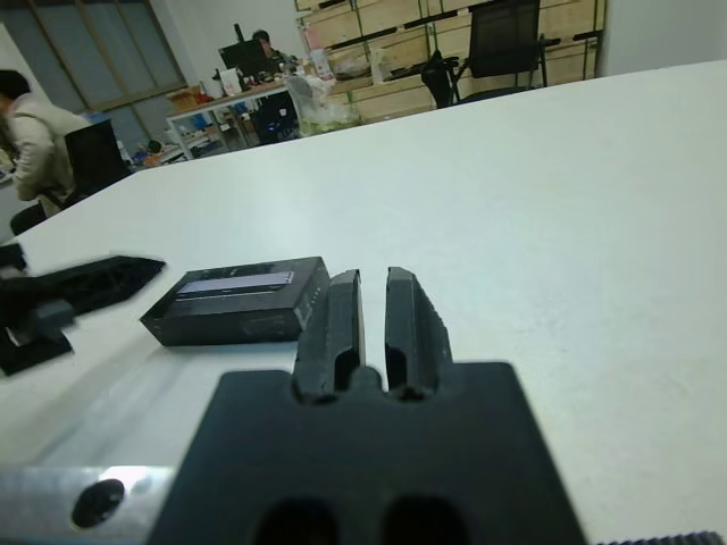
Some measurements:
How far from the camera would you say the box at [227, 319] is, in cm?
Roughly 20cm.
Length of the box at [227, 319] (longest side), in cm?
Roughly 11cm.
